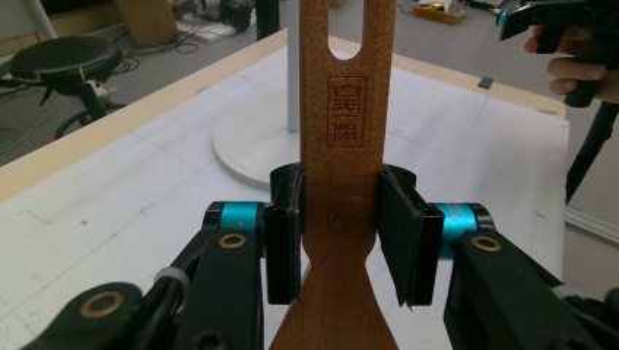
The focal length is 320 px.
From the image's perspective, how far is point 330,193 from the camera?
0.094 m

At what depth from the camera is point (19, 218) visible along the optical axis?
0.314 metres

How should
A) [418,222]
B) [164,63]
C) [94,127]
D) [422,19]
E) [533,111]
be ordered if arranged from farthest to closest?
[422,19] → [164,63] → [533,111] → [94,127] → [418,222]

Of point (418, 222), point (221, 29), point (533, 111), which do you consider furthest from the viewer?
point (221, 29)

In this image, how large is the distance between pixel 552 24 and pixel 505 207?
0.619 feet

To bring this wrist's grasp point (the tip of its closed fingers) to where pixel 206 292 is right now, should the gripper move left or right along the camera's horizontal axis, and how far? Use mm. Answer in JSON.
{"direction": "left", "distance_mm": 27}

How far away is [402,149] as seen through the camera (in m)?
0.417

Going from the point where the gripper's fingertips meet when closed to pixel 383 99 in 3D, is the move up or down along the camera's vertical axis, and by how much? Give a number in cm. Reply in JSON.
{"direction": "up", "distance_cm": 2.8}

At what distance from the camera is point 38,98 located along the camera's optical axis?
64.20 inches

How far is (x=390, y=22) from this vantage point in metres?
0.085

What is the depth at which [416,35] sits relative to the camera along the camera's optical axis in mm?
2407

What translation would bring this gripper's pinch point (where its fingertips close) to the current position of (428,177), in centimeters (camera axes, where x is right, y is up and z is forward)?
(13.3, 0.5, 26.8)

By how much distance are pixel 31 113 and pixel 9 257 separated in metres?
1.716

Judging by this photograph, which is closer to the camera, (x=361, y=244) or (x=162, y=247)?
(x=361, y=244)

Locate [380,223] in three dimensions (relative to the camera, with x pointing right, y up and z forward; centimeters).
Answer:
(2.1, -1.5, 9.6)

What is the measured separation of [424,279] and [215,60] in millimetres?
2163

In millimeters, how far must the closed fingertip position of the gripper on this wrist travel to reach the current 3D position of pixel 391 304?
194

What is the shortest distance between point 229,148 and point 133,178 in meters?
0.113

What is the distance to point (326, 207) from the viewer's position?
0.313 feet

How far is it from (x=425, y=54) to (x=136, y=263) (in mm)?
2270

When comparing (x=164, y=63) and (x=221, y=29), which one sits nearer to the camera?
(x=164, y=63)

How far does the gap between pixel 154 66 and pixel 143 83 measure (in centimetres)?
21.8

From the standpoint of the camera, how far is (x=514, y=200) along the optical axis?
1.178 feet

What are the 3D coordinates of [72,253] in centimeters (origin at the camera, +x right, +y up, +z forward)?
(-21.9, -7.2, 28.9)

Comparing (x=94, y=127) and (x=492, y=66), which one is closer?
(x=94, y=127)

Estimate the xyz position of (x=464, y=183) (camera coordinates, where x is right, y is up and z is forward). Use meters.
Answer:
(0.185, -0.010, 0.376)

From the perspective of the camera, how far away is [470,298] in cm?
6.2
